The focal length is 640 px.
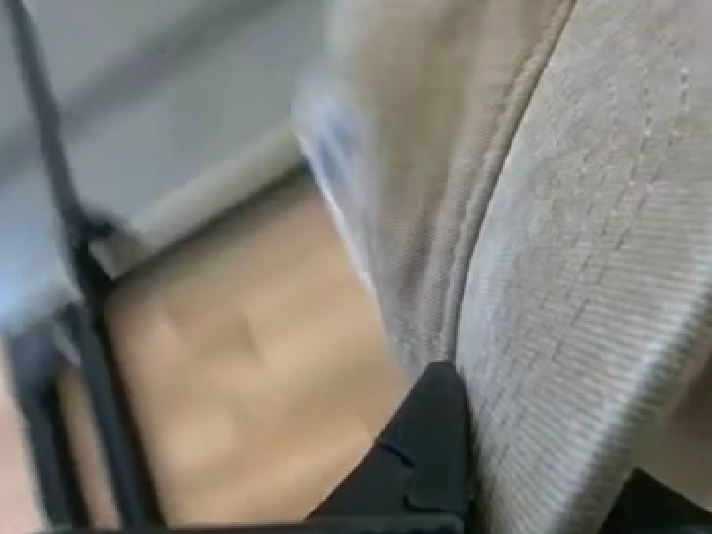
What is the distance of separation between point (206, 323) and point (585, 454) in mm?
418

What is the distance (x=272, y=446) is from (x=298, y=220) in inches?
6.20

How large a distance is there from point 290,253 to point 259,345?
0.07 metres

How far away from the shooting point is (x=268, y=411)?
0.42 metres

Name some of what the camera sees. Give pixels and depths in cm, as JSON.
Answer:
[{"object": "tan corduroy hat", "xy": [613, 222], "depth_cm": 8.4}]

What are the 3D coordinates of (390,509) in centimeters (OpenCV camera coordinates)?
(0.3, 2.4, 6.1)

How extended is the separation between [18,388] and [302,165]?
267mm

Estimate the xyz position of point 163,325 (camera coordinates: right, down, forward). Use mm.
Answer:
(-138, 43, 475)

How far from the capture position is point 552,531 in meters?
0.06

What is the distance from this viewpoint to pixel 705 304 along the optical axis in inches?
2.57

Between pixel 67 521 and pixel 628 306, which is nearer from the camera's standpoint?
pixel 628 306

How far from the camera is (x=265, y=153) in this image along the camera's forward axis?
19.23 inches

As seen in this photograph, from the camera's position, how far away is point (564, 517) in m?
0.06

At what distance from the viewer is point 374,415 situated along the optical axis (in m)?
0.40

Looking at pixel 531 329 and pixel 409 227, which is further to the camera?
pixel 409 227

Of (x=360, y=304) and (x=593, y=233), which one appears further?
(x=360, y=304)

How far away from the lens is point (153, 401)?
0.46 metres

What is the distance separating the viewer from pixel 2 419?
1.609ft
